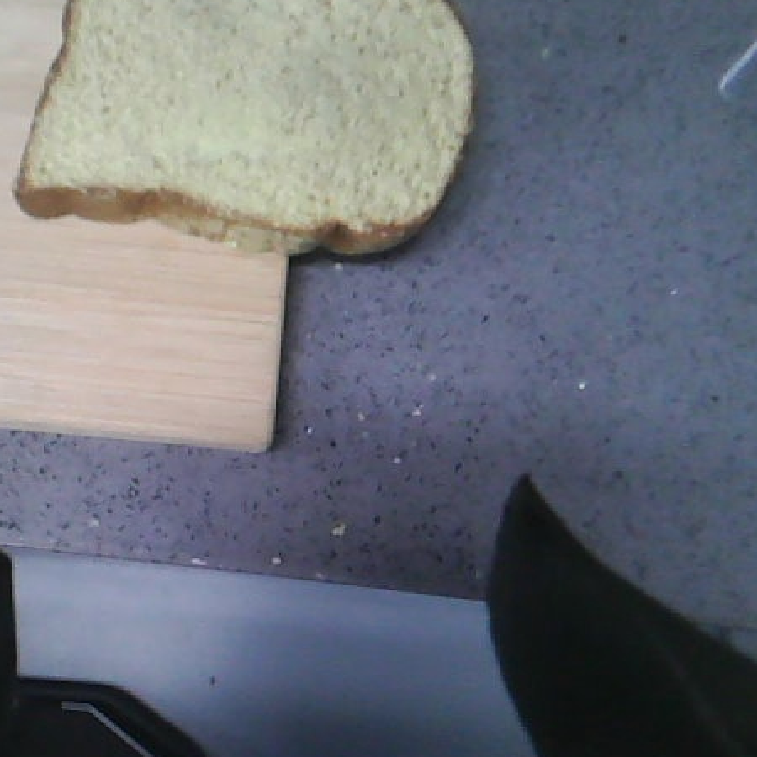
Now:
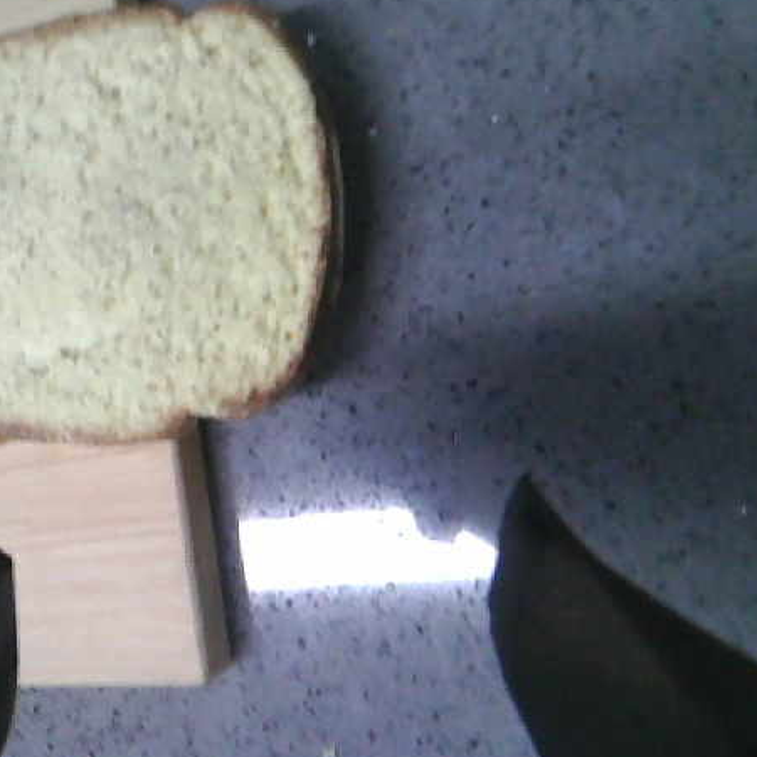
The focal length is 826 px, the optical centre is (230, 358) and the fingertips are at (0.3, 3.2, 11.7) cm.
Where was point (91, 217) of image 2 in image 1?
[290, 71]
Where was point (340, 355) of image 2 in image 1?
[412, 247]
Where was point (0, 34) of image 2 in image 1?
out of view
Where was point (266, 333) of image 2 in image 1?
[410, 188]
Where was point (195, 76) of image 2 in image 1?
[394, 15]
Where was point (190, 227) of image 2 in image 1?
[369, 103]
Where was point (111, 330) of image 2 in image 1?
[286, 150]
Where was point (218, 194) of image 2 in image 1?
[395, 90]
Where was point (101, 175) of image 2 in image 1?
[305, 47]
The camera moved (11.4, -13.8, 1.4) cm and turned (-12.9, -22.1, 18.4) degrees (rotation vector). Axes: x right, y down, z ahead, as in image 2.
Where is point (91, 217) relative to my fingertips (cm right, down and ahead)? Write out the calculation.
In image 1: (290, 71)
Lens distortion: small
With the camera's turn undone = (290, 71) rotated by (12.9, 22.1, -18.4) degrees = (506, -261)
Disparity in y = -261 - 217 = -478 px
Pixels from centre = -261 - 358 = -619 px
Depth = (focal length × move down - pixels from centre × move ahead) / disparity = (826 × (-13.8) - (-619) × 1.4) / (-478) = (-11398.8 - (-866.6)) / (-478) = -10532.2 / (-478) = 22.0 cm
Right of the camera = (x - centre x) × depth / focal length = (91 - 230) × 22.0 / 826 = -3.7 cm
Down from the camera = (y - centre y) × depth / focal length = (217 - 358) × 22.0 / 826 = -3.8 cm
From the fingertips = (right, down, depth) - fingertips = (-3.7, -3.8, 22.0) - (0.3, 3.2, 11.7) = (-4.0, -7.0, 10.3) cm
Would the fingertips close on that exact spot? no
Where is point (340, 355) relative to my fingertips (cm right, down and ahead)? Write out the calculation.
In image 1: (412, 247)
Lens distortion: small
With the camera's turn undone = (412, 247) rotated by (12.9, 22.1, -18.4) degrees = (727, -117)
Disparity in y = -117 - 355 = -472 px
Pixels from centre = -117 - 358 = -475 px
Depth = (focal length × move down - pixels from centre × move ahead) / disparity = (826 × (-13.8) - (-475) × 1.4) / (-472) = (-11398.8 - (-665)) / (-472) = -10733.8 / (-472) = 22.7 cm
Right of the camera = (x - centre x) × depth / focal length = (340 - 230) × 22.7 / 826 = 3.0 cm
Down from the camera = (y - centre y) × depth / focal length = (355 - 358) × 22.7 / 826 = -0.1 cm
From the fingertips = (right, down, depth) - fingertips = (3.0, -0.1, 22.7) - (0.3, 3.2, 11.7) = (2.7, -3.3, 11.0) cm
Would the fingertips close on that exact spot? no
